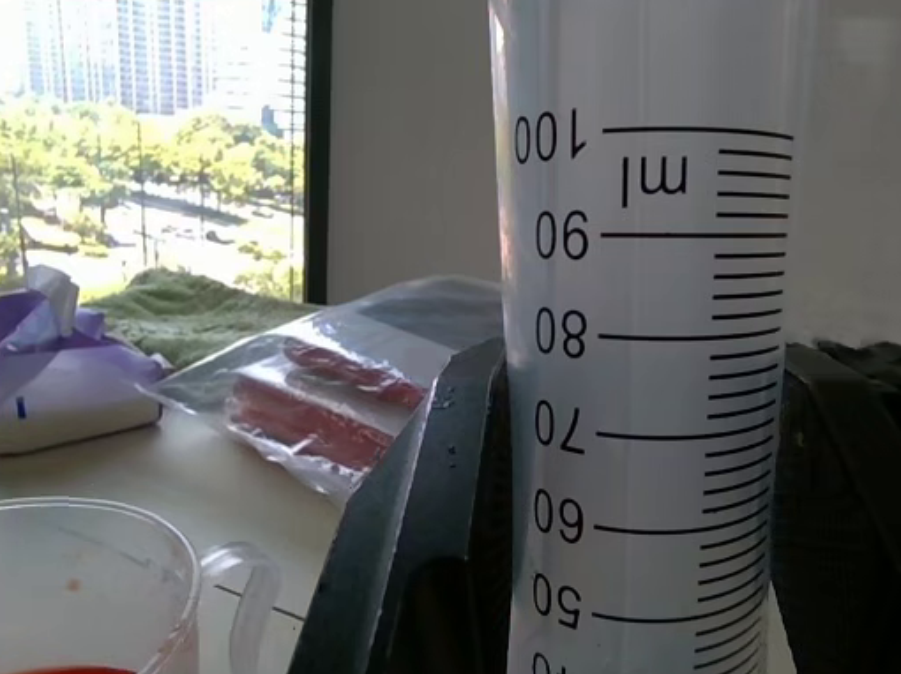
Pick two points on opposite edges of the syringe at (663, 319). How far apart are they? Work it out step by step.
True size: about 3.0 cm
Edges: (504, 319), (783, 319)
Size in the image = 783 - 504 = 279 px
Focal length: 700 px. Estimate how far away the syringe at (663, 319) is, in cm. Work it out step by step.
Distance = focal length * true size / size in the image = 700 * 3.0 / 279 = 7.5 cm
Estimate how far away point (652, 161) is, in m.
0.066
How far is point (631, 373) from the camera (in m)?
0.070
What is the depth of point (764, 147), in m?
0.068
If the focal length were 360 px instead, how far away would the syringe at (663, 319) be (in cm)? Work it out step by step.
Distance = focal length * true size / size in the image = 360 * 3.0 / 279 = 3.9 cm
